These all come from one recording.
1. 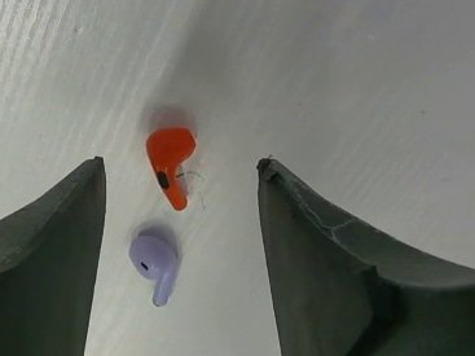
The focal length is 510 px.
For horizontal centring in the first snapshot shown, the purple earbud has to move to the right.
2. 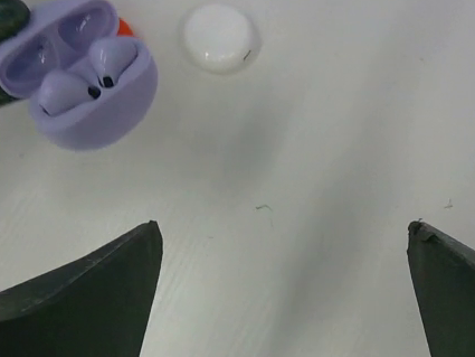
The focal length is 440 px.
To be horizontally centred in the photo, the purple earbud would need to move right.
